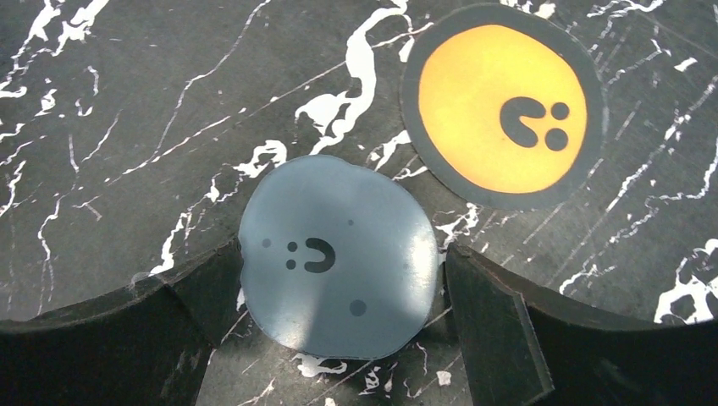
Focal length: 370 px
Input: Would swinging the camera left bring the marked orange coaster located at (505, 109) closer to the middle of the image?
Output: no
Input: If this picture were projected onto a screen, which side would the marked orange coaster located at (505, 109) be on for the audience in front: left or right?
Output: right
